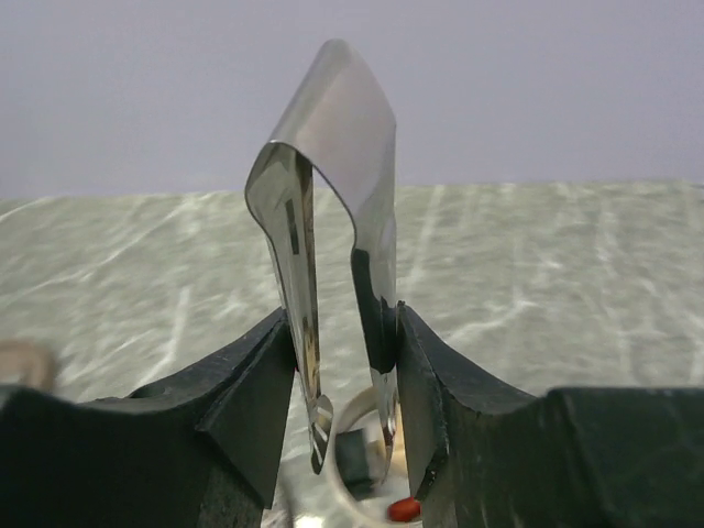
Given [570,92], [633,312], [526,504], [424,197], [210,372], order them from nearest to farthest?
[526,504] → [210,372] → [633,312] → [570,92] → [424,197]

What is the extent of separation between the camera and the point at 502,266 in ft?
1.646

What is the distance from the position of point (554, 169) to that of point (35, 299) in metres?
0.683

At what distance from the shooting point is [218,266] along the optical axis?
537 mm

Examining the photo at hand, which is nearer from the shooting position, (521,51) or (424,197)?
(521,51)

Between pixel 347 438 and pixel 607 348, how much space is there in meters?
0.276

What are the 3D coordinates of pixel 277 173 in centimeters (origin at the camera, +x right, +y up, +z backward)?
(-1.8, 1.9, -9.5)

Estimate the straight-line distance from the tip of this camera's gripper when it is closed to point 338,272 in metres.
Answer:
0.366

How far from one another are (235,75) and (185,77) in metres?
0.062

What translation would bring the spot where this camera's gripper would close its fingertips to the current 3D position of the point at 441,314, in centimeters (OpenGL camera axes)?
(9.4, -3.8, -31.9)

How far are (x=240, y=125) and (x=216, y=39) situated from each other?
109 mm

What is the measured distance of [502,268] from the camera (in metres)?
0.499

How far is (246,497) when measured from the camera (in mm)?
87

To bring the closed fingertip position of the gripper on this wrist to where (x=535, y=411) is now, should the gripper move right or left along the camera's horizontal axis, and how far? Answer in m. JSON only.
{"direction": "right", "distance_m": 0.021}

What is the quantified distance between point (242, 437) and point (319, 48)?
45.9 centimetres

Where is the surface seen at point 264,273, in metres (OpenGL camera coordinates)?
(-0.116, -0.014, -0.525)

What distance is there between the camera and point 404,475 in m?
0.361

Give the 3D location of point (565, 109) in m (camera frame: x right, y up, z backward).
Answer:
(0.244, 0.180, -0.508)

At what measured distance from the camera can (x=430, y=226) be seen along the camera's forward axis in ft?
1.804

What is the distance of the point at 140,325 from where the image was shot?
492 mm

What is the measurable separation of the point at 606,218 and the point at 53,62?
2.269 ft

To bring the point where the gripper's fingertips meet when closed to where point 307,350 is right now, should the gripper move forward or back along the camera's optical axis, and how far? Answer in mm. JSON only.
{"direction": "back", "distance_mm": 23}

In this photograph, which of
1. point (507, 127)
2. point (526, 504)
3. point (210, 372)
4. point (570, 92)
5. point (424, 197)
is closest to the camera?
point (526, 504)

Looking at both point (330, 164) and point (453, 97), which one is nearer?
point (330, 164)

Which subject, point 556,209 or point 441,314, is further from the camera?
point 556,209

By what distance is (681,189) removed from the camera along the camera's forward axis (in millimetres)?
554

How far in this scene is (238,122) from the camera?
1.800 ft
